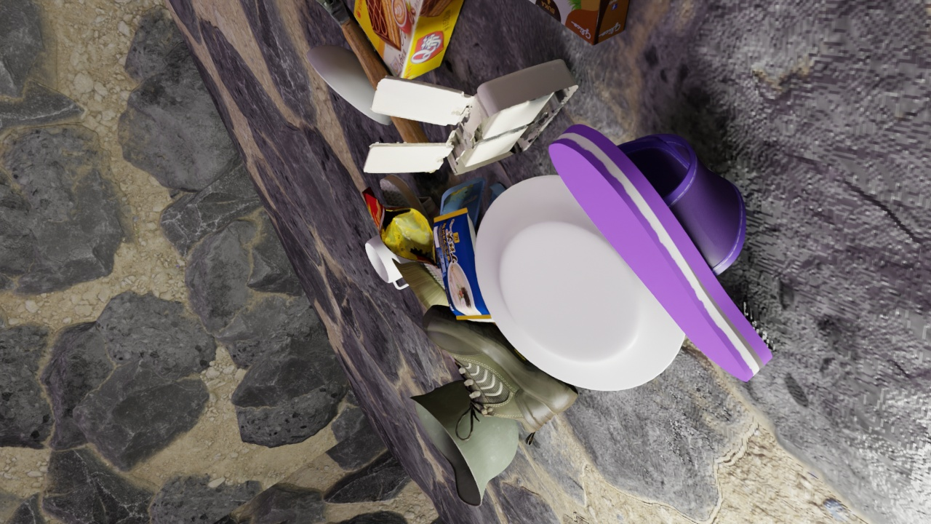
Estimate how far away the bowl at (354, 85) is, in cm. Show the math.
Edges: (320, 45), (388, 125)
Real size parallel to the image plane ≈ 14.7 cm
Size in the image = √((388 - 320)² + (125 - 45)²) = 105 px
Focal length ≈ 670 px
Distance = focal length × real size / size in the image = 670 × 14.7 / 105 = 93.8 cm
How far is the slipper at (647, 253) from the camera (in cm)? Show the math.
Edges: (566, 129), (758, 371)
Real size parallel to the image plane ≈ 23.9 cm
Size in the image = √((758 - 566)² + (371 - 129)²) = 309 px
Distance = focal length × real size / size in the image = 670 × 23.9 / 309 = 51.8 cm
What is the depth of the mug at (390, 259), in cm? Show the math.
Edges: (366, 252), (408, 285)
Real size parallel to the image plane ≈ 10.4 cm
Size in the image = √((408 - 366)² + (285 - 252)²) = 53 px
Distance = focal length × real size / size in the image = 670 × 10.4 / 53 = 131.5 cm
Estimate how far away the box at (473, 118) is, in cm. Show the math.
Edges: (370, 109), (577, 87)
Real size parallel to the image plane ≈ 19.5 cm
Size in the image = √((577 - 370)² + (109 - 87)²) = 208 px
Distance = focal length × real size / size in the image = 670 × 19.5 / 208 = 62.8 cm
